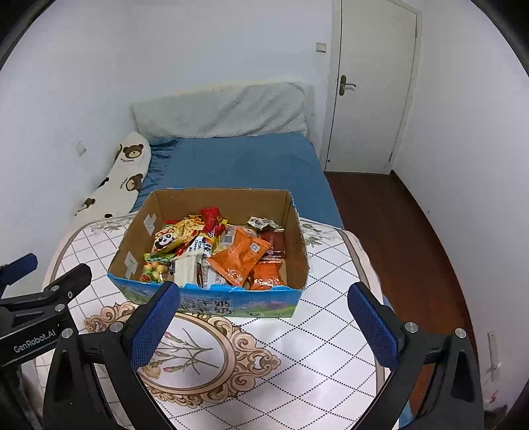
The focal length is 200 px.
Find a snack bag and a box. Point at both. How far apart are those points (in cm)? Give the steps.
Snack bag: pixel (235, 262), depth ≈ 35.9 cm
Box: pixel (237, 205), depth ≈ 47.7 cm
Offset across the image ≈ 11.3 cm
Depth offset = 47.7 - 35.9 = 11.8 cm
Distance = √(offset across the image² + depth offset²) = √(11.3² + 11.8²) = 16.3 cm
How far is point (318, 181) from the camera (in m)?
1.176
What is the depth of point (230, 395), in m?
0.248
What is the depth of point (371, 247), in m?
1.384
